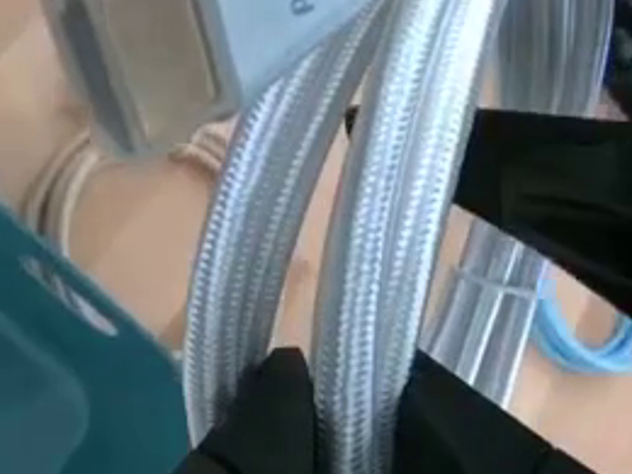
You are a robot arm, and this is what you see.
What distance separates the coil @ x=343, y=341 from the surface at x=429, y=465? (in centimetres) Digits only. 1.6
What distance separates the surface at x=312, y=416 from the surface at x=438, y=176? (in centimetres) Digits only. 3.0
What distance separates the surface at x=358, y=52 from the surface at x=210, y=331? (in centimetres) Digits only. 3.7
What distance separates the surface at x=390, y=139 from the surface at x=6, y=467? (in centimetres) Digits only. 29.6
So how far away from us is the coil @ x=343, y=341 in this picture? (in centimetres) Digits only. 8.7
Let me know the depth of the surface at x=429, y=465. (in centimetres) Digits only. 7.9
